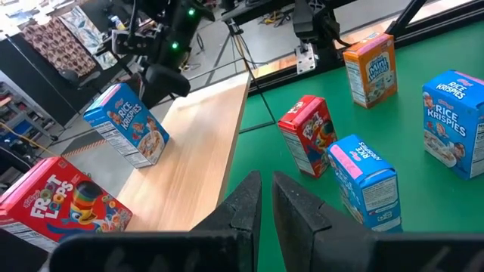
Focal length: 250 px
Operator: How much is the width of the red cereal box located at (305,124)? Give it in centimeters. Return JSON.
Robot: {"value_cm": 8.0}
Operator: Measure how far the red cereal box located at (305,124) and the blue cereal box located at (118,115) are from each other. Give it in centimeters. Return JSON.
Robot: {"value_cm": 27.2}
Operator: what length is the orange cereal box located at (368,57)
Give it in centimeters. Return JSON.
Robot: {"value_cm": 12.6}
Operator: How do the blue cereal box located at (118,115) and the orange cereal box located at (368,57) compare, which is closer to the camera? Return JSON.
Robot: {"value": "blue cereal box"}
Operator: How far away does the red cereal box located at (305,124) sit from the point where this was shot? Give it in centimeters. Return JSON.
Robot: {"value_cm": 36.5}
